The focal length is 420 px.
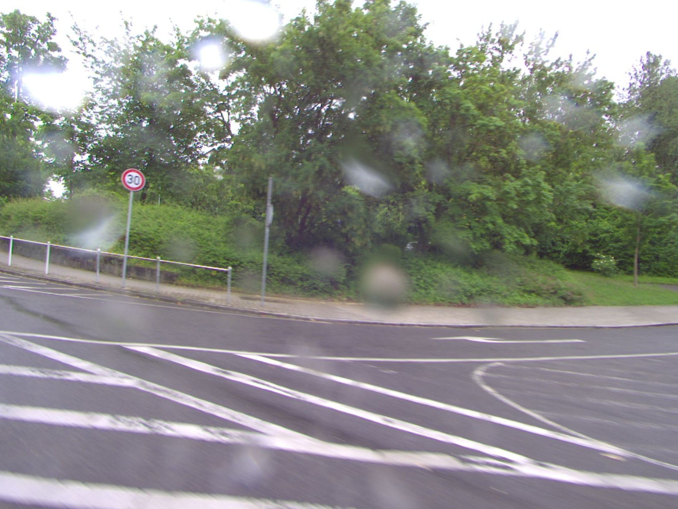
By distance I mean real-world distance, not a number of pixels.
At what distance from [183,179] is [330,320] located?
16384 mm

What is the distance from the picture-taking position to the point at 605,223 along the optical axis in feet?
142

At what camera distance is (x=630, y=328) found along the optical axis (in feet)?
49.7

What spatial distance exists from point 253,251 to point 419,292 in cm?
735

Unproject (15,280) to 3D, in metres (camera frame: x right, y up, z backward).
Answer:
(-9.32, -0.72, -12.17)

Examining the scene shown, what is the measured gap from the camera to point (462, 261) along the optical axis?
2296cm

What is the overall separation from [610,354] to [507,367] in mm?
4105

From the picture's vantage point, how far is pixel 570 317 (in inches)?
659

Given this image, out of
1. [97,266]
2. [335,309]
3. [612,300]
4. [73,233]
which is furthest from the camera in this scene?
[612,300]

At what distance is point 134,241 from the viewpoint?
15.5 m

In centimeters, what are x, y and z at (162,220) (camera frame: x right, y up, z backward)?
(-693, 128, -1654)

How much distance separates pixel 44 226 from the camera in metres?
17.9

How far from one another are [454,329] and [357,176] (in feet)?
22.6

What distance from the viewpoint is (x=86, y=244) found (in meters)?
16.1

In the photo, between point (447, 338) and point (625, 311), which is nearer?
point (447, 338)

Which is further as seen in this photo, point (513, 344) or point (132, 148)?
point (132, 148)

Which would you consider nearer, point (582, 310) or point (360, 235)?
point (360, 235)

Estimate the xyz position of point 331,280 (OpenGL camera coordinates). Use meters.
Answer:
(-0.27, -0.96, -15.95)

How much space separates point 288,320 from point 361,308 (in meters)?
4.70

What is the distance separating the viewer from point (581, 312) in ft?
61.8

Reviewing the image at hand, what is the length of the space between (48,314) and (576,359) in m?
10.6

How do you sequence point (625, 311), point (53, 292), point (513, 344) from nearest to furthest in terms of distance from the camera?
point (513, 344) < point (53, 292) < point (625, 311)

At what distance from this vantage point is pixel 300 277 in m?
15.5
